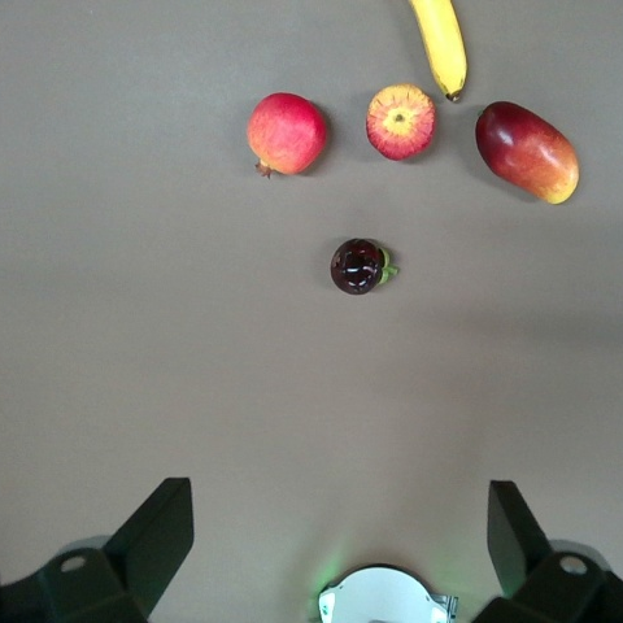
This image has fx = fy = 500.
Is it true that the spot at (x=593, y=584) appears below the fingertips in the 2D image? Yes.
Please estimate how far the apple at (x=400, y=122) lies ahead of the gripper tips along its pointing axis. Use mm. That'd be 338 millimetres.
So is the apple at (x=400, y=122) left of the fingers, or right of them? Right for the apple at (x=400, y=122).
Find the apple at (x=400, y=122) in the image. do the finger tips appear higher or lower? In the image, the finger tips appear lower than the apple at (x=400, y=122).
